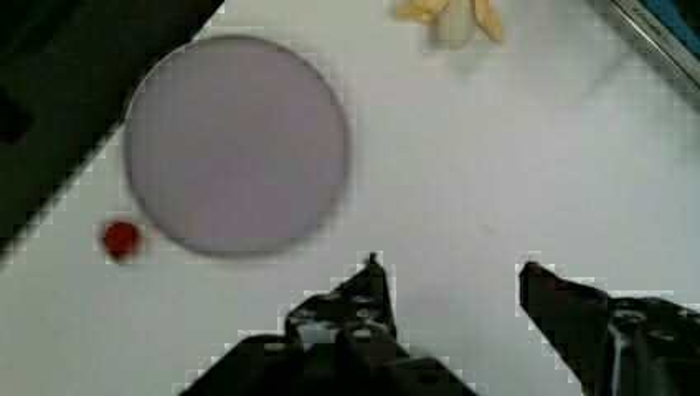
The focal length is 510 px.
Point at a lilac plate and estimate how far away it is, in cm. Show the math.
Pixel: (238, 144)
Endpoints: (124, 146), (349, 146)
Size in the image = 349 - 124 = 225 px
True size ~ 20.8 cm
Depth = focal length * true size / size in the image = 510 * 20.8 / 225 = 47.1 cm
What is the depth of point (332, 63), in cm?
48.5
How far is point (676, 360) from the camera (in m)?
0.096
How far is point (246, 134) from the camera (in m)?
0.476
